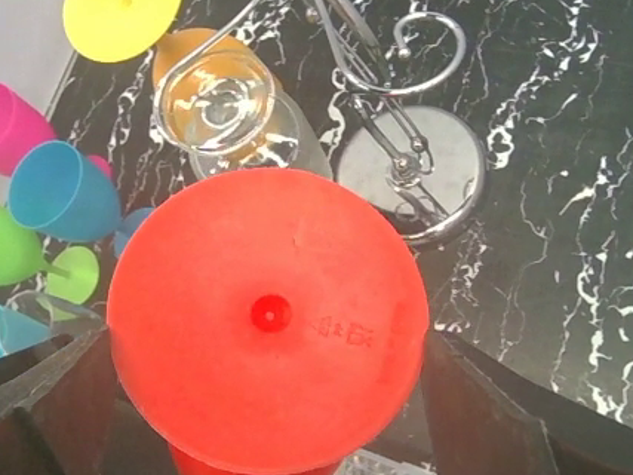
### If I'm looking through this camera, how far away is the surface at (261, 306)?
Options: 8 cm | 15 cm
15 cm

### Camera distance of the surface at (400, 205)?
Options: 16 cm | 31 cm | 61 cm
61 cm

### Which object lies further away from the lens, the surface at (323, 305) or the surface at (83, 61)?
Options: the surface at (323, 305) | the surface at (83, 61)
the surface at (83, 61)

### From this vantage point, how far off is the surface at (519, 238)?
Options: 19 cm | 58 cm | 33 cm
58 cm

